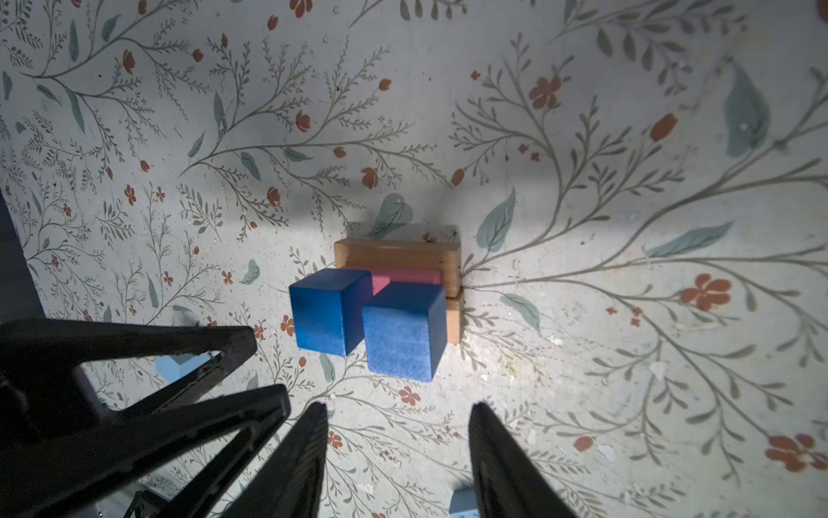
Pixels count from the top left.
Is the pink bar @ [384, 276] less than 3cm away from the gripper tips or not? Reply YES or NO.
NO

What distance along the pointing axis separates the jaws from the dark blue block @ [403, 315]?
About 1.2in

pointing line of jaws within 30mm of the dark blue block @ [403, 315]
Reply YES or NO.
YES

